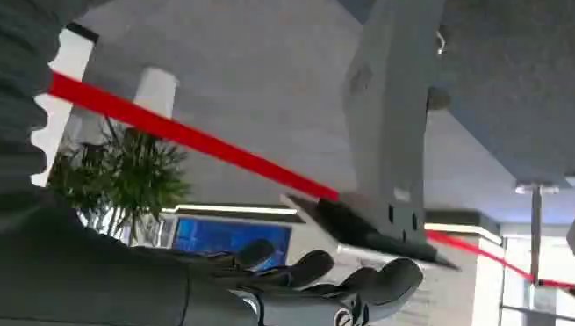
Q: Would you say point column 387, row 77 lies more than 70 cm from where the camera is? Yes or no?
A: Yes
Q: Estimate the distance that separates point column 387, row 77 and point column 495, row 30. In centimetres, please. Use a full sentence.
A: A straight line from point column 387, row 77 to point column 495, row 30 would be 86 cm long.
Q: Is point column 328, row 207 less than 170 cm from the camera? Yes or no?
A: Yes
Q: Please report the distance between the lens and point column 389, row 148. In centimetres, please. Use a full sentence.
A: In this image, the depth of point column 389, row 148 is roughly 108 cm.
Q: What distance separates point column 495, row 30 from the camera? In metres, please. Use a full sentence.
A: Relative to the camera, point column 495, row 30 sits at a depth of 1.65 m.
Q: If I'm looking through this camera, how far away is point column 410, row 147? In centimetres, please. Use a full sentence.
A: The z-distance from the camera to point column 410, row 147 is 113 cm.
